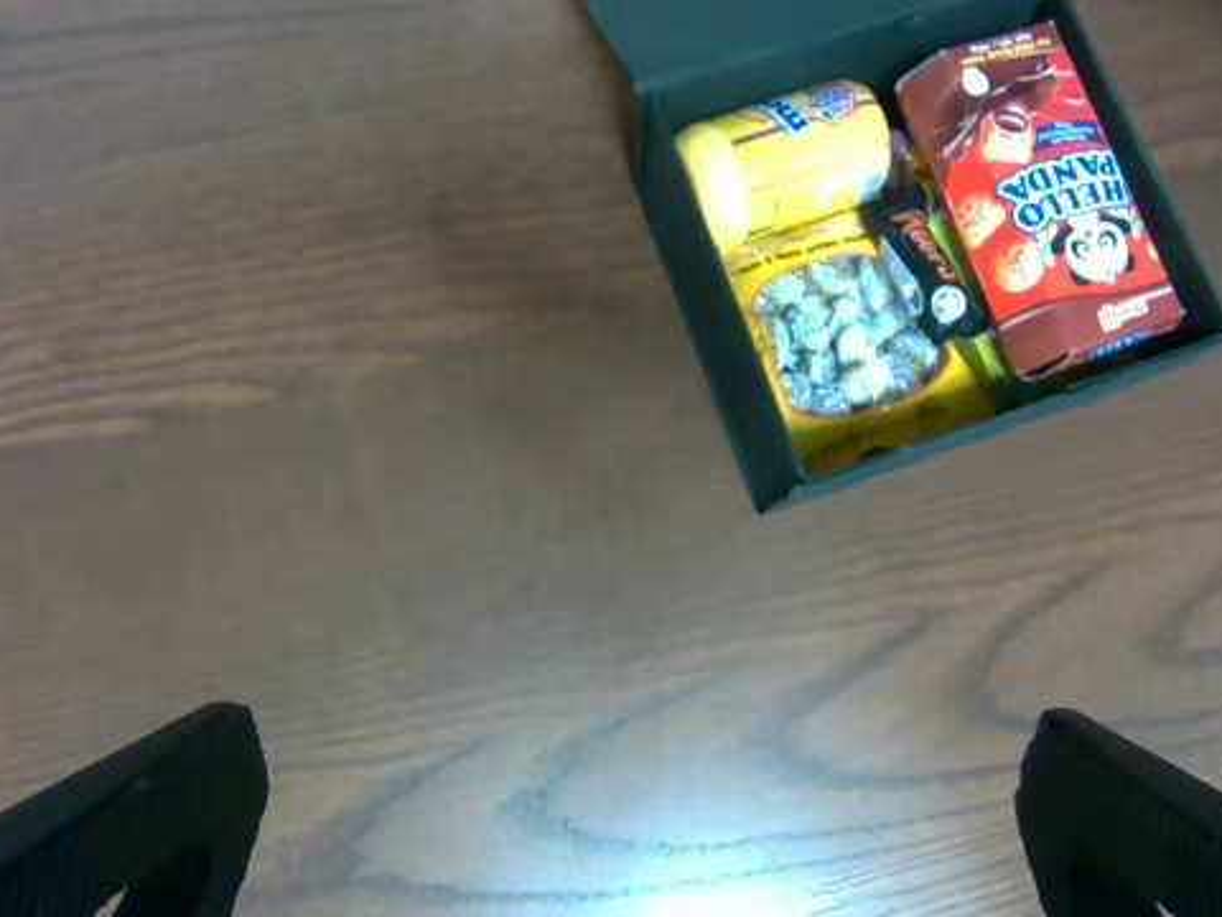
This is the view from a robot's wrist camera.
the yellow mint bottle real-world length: 8.9 centimeters
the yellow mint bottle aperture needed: 5.6 centimeters
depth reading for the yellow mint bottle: 35.4 centimeters
